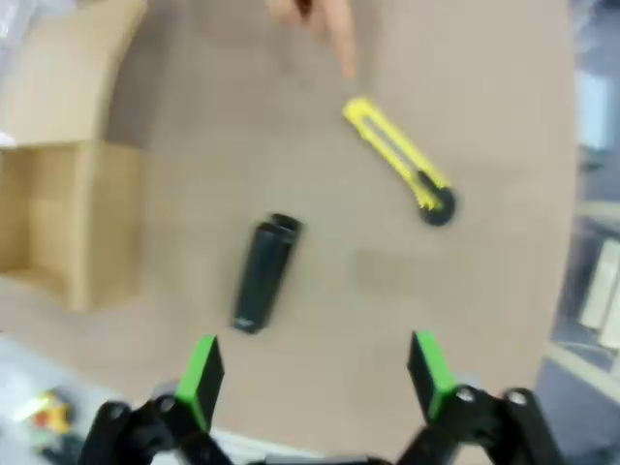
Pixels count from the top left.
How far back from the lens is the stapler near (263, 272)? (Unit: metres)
The depth is 0.311 m.
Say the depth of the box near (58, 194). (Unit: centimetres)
It's roughly 41.4 cm from the lens.
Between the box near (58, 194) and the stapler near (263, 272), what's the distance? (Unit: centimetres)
Estimated: 35.3 cm.
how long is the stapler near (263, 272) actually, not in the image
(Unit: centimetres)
Best guess, 12.3 cm.
